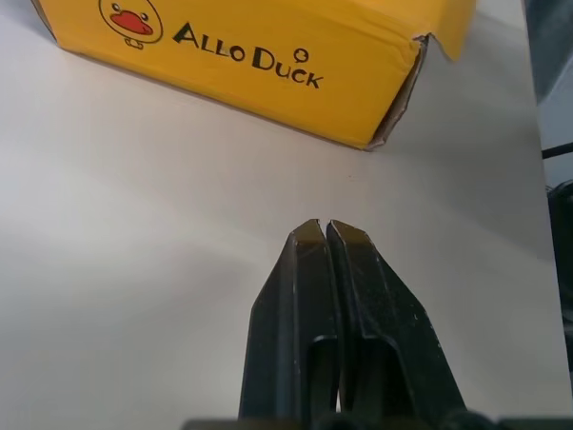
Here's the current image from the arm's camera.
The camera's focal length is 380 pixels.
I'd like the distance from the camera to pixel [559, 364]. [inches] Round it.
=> 6 inches
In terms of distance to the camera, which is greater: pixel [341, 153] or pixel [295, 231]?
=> pixel [341, 153]
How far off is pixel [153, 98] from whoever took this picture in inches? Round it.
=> 7 inches
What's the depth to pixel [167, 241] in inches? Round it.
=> 6 inches
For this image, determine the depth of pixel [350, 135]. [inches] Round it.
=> 7 inches
